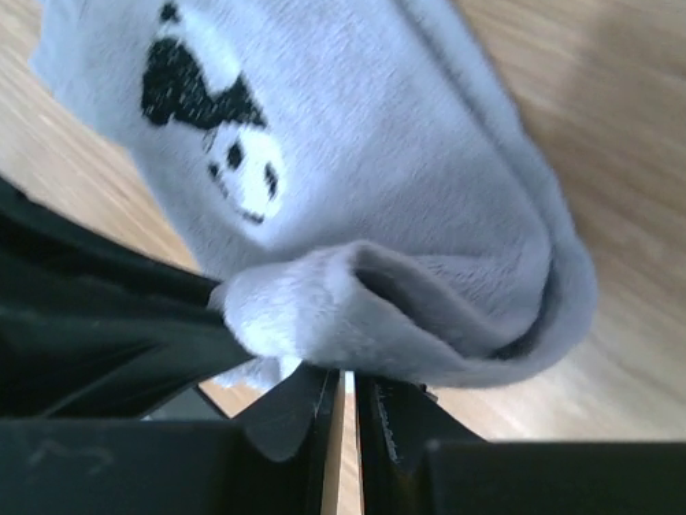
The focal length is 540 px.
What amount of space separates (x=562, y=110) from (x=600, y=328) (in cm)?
5.2

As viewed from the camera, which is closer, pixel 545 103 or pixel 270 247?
pixel 545 103

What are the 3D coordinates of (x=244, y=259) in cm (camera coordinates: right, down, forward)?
(-3.5, 0.1, 19.2)

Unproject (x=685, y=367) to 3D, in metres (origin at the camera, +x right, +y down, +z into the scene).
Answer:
(0.076, 0.024, 0.114)

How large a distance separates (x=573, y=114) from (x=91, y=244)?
0.132 metres

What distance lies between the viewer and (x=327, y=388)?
0.106 metres

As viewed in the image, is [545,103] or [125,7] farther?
[125,7]

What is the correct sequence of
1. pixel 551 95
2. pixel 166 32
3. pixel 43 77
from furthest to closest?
pixel 43 77
pixel 166 32
pixel 551 95

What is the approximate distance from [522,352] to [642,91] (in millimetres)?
63

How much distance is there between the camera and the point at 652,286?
4.41 inches

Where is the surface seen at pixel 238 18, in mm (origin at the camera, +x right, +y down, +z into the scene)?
(-28, -65, 149)

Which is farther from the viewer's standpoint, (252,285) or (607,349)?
(252,285)

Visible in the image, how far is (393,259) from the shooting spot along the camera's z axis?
115 millimetres

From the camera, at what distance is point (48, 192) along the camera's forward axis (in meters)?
0.363

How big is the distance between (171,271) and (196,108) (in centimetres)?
5.4

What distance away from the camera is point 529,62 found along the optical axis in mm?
110

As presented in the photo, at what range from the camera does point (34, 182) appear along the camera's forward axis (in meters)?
0.375

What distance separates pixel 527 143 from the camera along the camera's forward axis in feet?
0.381

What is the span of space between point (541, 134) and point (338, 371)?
67 millimetres

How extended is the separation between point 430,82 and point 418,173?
2.1cm

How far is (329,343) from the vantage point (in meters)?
0.110

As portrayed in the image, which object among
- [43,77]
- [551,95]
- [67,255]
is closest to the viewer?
[551,95]

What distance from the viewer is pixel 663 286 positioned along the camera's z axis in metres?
0.110
